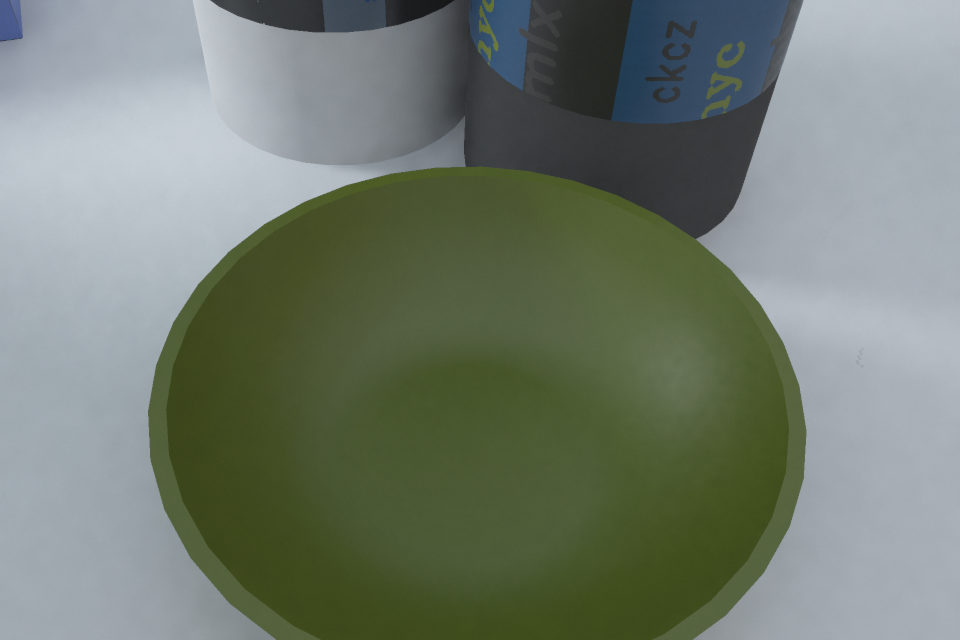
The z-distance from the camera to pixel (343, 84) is 9 in.
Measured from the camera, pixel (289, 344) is 8 in away.
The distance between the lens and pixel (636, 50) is 8 in.
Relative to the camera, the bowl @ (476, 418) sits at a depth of 8 in.
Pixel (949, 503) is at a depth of 8 in.
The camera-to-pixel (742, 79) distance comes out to 8 in.
